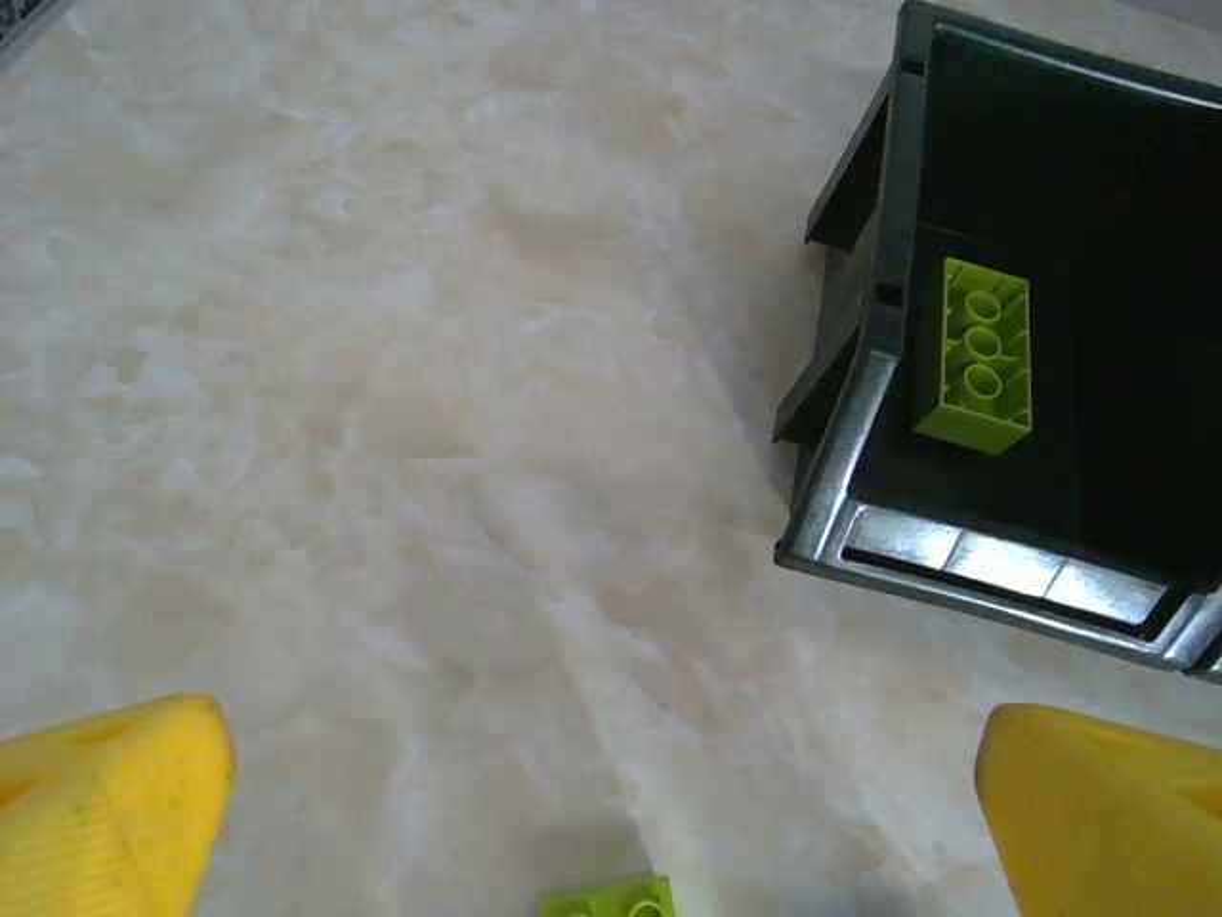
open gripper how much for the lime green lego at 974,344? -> approximately 3.7 cm
